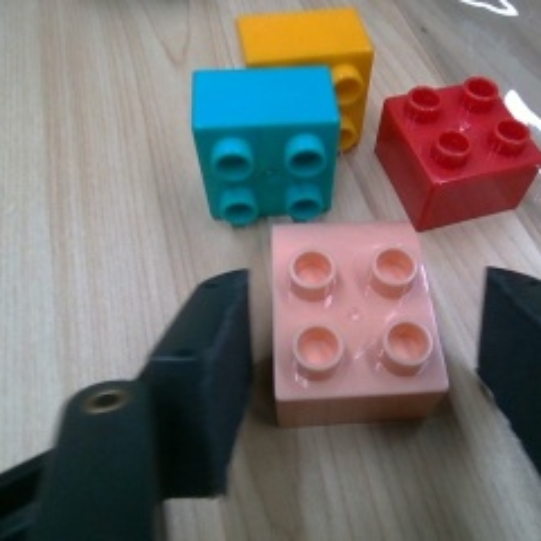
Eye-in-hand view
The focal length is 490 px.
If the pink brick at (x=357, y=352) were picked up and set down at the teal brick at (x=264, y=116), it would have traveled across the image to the left.
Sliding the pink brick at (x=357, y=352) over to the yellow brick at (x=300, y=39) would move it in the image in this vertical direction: up.
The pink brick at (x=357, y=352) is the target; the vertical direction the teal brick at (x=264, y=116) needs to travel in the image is down.
